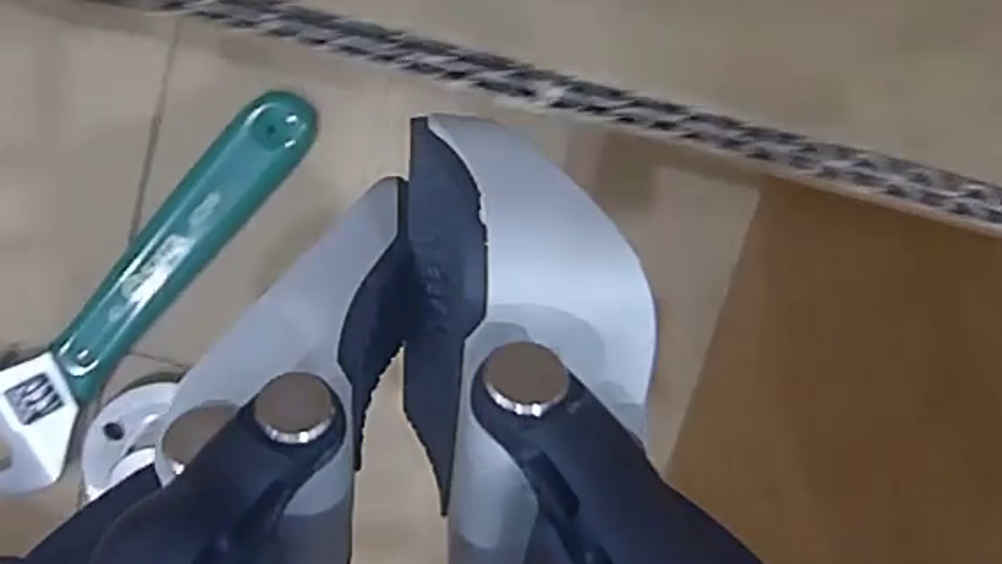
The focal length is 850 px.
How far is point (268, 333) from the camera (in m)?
0.101
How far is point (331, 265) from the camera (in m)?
0.114
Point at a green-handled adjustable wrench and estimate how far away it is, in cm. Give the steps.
Pixel: (32, 393)
Opposite edges: (2, 440), (265, 93)
Span in the image = sqrt((265 - 2)^2 + (440 - 93)^2) = 435 px
Physical span: about 13.3 cm
Depth = focal length * physical span / span in the image = 850 * 13.3 / 435 = 26.0 cm
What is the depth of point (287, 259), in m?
0.256
